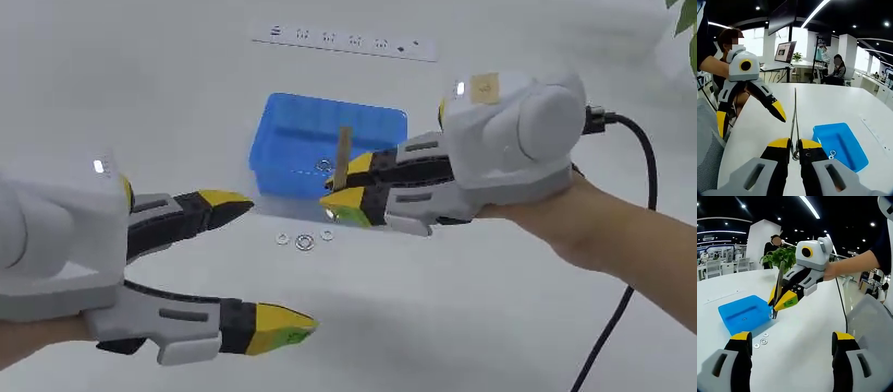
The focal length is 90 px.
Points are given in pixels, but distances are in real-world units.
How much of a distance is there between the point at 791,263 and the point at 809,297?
0.35 metres

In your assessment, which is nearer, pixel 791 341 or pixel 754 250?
pixel 791 341

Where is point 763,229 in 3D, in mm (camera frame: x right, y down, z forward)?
(-1162, -2437, 2421)

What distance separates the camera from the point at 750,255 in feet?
9.52

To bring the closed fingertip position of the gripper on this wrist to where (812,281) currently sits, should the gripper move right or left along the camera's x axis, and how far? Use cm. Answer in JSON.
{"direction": "right", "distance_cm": 3.6}

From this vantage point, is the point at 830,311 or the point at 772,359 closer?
the point at 772,359

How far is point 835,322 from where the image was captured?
1.059 feet

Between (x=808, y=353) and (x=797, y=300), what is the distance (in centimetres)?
14.8

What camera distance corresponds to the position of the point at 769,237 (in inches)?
111.20

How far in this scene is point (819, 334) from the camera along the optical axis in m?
0.26

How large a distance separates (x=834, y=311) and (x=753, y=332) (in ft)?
1.27

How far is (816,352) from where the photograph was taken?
188 mm

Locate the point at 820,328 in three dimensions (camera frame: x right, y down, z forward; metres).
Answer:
(0.094, 0.123, 0.287)

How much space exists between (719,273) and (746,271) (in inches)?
58.59

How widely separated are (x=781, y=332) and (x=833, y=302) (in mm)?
404

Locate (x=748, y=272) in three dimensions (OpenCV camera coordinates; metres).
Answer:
(-0.603, -0.287, 0.985)

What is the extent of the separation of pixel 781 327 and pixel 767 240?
350.2 cm

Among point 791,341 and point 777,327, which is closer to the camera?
point 791,341

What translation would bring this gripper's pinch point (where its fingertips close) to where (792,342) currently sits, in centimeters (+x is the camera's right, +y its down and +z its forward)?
(-0.5, 7.7, 10.2)

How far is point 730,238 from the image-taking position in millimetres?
3382

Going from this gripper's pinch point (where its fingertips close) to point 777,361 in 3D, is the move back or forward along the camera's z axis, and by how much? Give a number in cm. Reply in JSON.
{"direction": "forward", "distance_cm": 3.6}

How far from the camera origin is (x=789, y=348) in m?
0.20

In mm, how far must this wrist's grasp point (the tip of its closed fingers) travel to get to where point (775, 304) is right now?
67

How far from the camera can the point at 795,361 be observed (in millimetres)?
160

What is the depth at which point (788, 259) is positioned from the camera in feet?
2.13

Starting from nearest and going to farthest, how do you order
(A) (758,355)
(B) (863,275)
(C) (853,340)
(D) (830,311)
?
(C) (853,340), (A) (758,355), (D) (830,311), (B) (863,275)

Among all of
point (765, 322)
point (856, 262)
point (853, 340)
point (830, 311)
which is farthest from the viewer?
point (830, 311)
